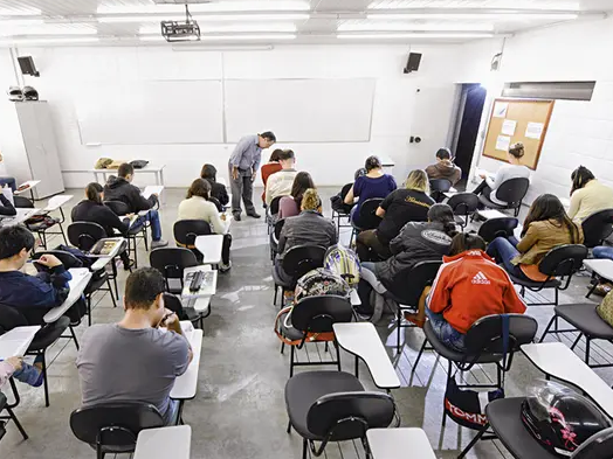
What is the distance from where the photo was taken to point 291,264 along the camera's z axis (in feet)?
10.9

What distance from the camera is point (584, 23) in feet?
19.0

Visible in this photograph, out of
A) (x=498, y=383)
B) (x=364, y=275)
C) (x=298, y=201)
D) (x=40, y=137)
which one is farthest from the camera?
(x=40, y=137)

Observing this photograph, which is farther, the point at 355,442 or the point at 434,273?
the point at 434,273

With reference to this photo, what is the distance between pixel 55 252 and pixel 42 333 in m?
0.81

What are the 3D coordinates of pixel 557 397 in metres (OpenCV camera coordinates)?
(1.26, 0.86, 2.09)

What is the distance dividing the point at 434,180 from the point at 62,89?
7.83 meters

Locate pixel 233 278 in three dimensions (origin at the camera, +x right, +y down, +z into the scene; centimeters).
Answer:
(-95, 62, 456)

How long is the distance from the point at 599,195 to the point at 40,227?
22.8 feet

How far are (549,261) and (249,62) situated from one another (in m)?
6.65

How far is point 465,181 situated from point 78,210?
8.40m

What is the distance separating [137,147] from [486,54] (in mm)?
7547

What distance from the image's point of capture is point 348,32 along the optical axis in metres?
6.74

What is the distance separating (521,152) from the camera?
6021mm

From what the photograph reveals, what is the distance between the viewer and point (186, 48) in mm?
7434

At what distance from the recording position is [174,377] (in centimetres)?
178

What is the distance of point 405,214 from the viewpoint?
3939 millimetres

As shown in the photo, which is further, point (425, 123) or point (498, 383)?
point (425, 123)

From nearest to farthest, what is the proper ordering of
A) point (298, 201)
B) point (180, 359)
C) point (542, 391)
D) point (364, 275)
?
point (180, 359)
point (542, 391)
point (364, 275)
point (298, 201)

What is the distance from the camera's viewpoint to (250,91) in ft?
26.0

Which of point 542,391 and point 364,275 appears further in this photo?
point 364,275

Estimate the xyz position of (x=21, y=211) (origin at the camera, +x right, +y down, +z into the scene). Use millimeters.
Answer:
(-3795, -234, 4395)

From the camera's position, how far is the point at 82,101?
24.7ft
